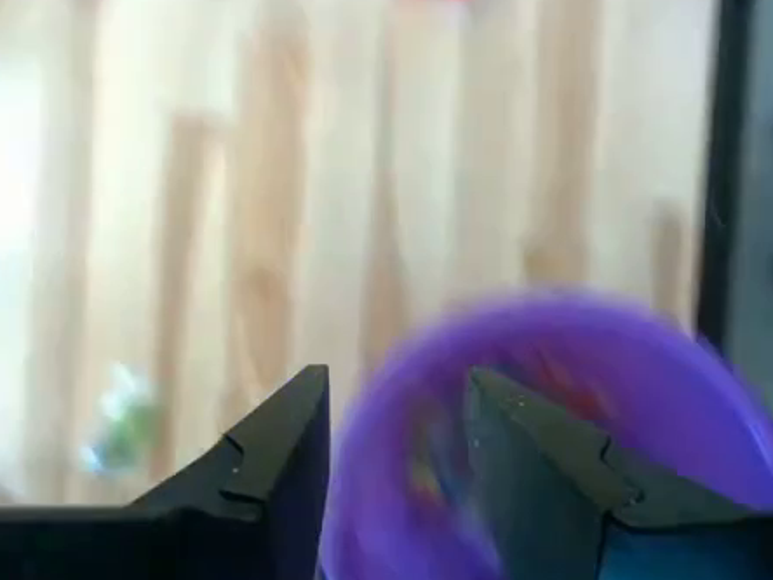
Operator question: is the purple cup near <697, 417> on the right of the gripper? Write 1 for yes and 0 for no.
1

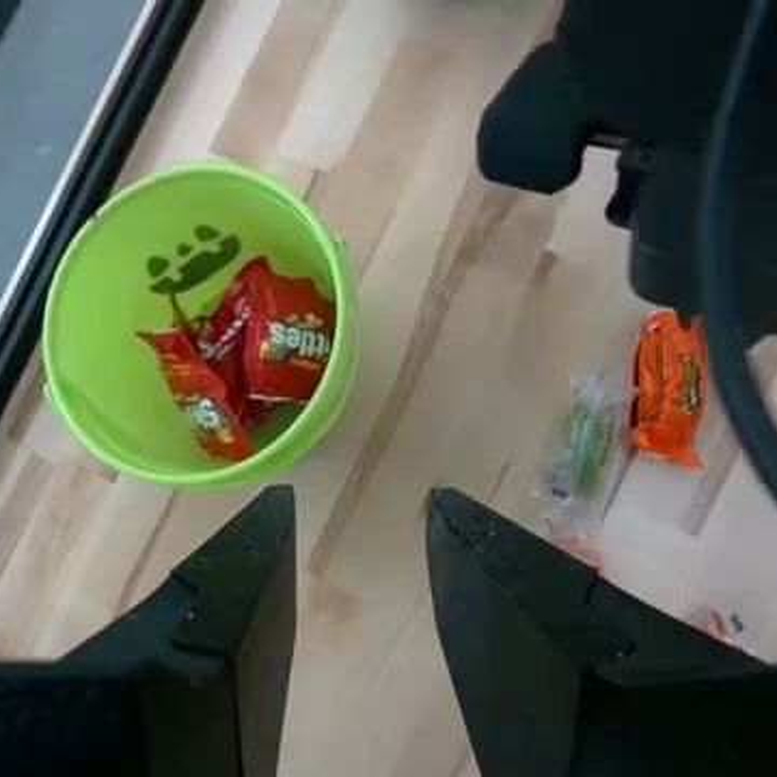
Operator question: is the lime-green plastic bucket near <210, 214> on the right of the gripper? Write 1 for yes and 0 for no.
0

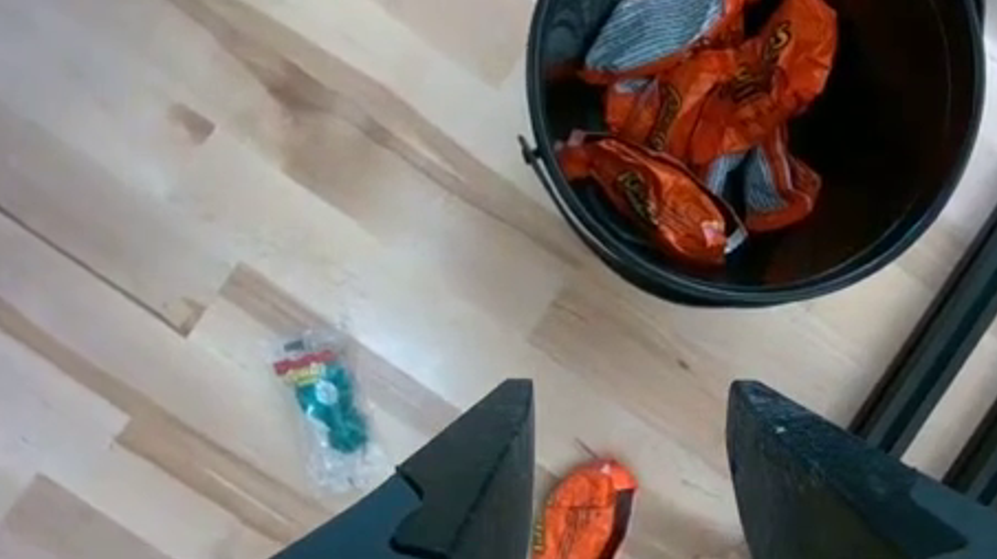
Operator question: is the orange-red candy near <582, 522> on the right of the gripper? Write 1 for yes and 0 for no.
0

